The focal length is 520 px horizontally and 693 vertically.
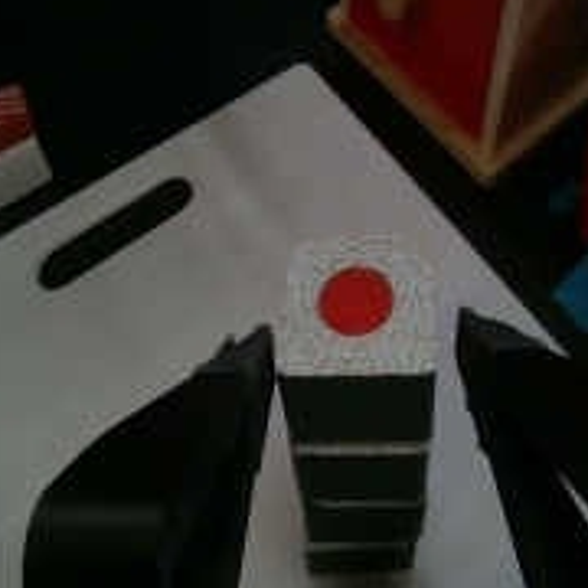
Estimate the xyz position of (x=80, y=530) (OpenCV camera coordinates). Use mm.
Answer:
(-30, 25, 75)

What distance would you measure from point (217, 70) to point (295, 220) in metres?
0.129

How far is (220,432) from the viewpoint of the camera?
0.098m

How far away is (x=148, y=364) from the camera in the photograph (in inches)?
9.88

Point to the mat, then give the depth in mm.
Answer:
(119,403), 242 mm

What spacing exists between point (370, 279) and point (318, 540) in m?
0.078

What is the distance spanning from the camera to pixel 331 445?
0.144 meters

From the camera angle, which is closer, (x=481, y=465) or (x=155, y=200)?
(x=481, y=465)

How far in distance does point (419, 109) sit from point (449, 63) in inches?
1.29

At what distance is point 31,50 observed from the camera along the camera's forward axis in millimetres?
396

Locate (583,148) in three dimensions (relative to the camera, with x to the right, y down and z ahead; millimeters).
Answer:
(173, -65, 291)

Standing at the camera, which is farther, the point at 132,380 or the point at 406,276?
the point at 132,380

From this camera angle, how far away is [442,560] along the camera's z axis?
192 mm

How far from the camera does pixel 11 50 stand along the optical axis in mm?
399

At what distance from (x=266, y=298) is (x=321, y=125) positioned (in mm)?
105

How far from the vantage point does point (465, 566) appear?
19.0cm

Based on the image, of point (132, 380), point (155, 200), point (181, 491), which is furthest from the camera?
point (155, 200)

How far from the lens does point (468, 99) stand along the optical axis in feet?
0.915
